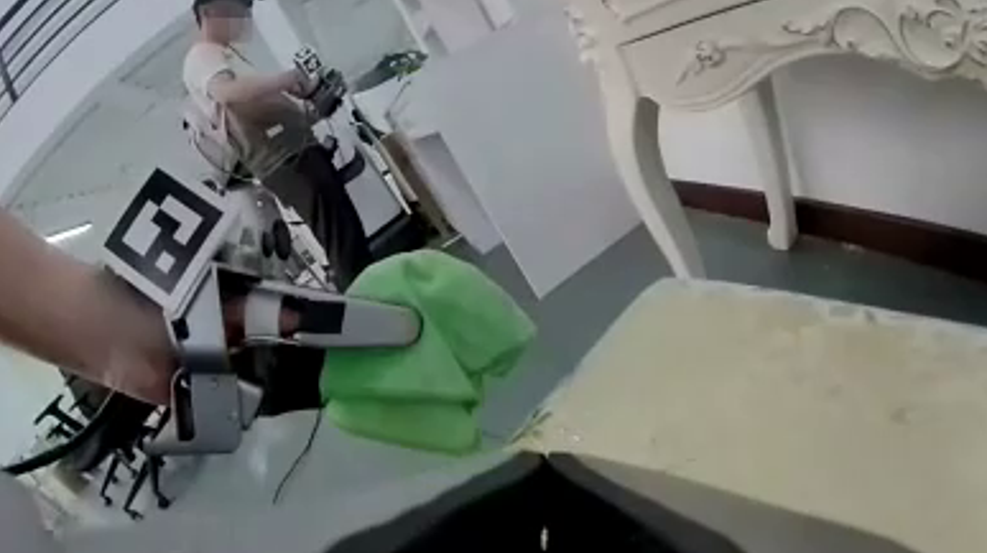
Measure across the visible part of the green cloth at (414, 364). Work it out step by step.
Actual size ≈ 13.5 cm
Opposite edges: (377, 439), (465, 264)
Size in the image = √((465 − 377)² + (439 − 264)²) = 196 px
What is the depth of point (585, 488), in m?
0.09
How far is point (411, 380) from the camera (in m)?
0.24
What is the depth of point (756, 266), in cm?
90.6
